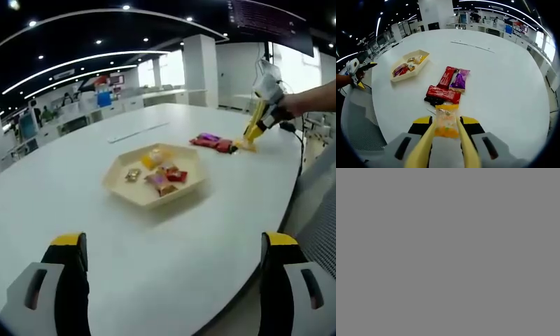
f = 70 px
Which would the camera see as farther away: the orange snack packet at pixel (446, 123) or the white table at pixel (504, 77)?
the white table
So which is further, the container tray at pixel (397, 77) or the spot at (497, 91)?
the container tray at pixel (397, 77)
Can you tell me whether the spot at (435, 104) or the spot at (407, 91) is closer to the camera?
the spot at (435, 104)
Distance of the orange snack packet at pixel (446, 123) relative to the container tray at pixel (397, 77)? In m, please. No need to be exact.
roughly 0.23 m
